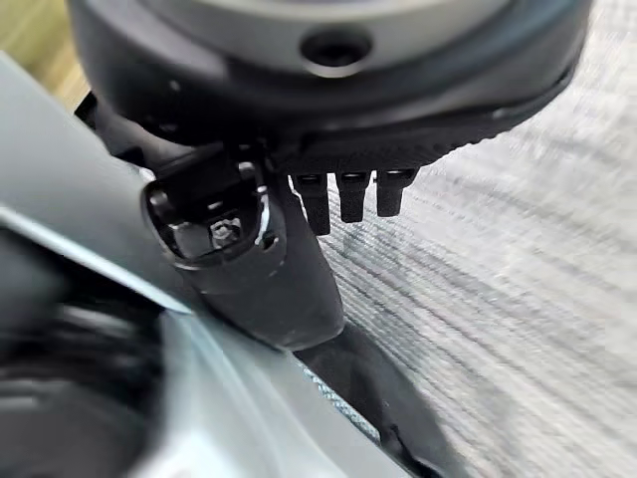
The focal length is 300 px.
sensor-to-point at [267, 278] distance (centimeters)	7.4
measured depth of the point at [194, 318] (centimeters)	8.0
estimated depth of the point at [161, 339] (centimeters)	7.4
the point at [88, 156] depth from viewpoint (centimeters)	8.0
